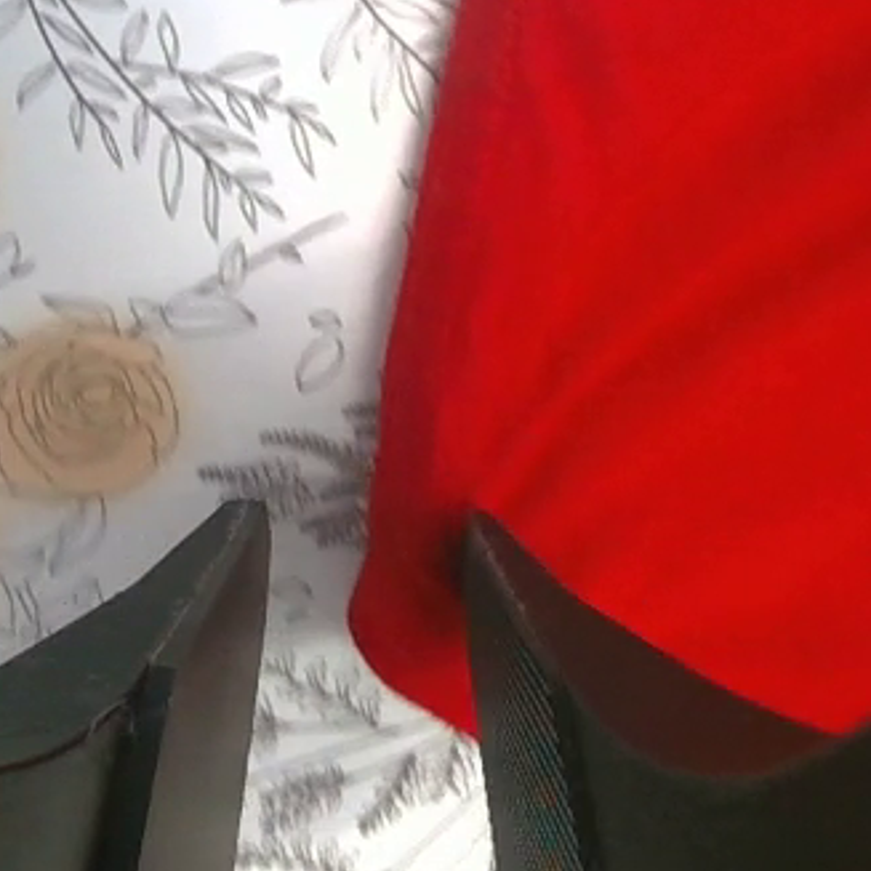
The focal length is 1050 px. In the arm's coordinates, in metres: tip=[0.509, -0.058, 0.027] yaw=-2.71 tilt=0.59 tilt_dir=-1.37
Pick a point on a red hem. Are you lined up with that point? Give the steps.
Red hem: at (427, 616)
Going straight down, the gripper lands at: (349, 509)
Offset right in the image ≈ 0.011 m
Offset up in the image ≈ -0.016 m
Image right, in the arm's axes = (cos(yaw), sin(yaw)) = (cos(-2.71), sin(-2.71)) = (-0.908, -0.418)
Image up, in the arm's axes = (-sin(yaw), cos(yaw)) = (0.418, -0.908)
Move = offset right × image right + offset up × image up = 0.011 × (-0.908, -0.418) + (-0.016) × (0.418, -0.908) = (-0.017, 0.010) m
New position = tip + move = (0.509, -0.058) + (-0.017, 0.010) = (0.492, -0.048) m
Length of the move = √((-0.017)² + 0.010²) = 0.01972 m
Lined up (within 0.02 m)? 0.01972 < 0.02, so yes
